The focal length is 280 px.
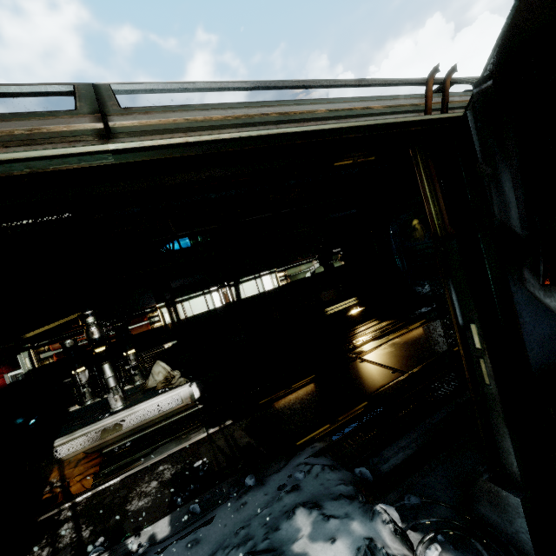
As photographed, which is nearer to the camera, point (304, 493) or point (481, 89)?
point (481, 89)

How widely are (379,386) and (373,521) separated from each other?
3198mm

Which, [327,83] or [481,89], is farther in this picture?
[327,83]

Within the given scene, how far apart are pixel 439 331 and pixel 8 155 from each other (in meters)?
7.61

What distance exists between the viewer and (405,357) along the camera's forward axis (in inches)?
230

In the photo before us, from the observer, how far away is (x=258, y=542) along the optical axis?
2439mm

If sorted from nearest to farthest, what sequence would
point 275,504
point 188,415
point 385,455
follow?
point 275,504, point 385,455, point 188,415

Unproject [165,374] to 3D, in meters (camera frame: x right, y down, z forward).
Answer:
(-3.08, 2.65, 7.61)

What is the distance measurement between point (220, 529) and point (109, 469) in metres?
3.10

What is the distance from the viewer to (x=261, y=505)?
3105 millimetres

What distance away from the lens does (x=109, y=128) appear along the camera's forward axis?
1.15 m

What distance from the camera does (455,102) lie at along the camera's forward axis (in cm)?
205

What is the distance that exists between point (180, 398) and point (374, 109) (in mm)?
6943

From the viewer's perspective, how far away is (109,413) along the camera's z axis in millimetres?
6445

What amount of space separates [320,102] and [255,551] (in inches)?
133

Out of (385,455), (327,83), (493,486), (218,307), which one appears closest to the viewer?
(493,486)

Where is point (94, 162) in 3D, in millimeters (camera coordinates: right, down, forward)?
(-613, -387, 928)

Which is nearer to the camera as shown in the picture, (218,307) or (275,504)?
(275,504)

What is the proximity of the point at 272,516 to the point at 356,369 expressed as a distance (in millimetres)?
3636

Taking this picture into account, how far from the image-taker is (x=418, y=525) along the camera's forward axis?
210cm

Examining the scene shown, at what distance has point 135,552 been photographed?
312 cm

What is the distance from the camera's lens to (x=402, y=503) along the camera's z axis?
229 cm

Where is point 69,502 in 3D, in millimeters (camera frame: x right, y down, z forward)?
(-3229, 3471, 4297)
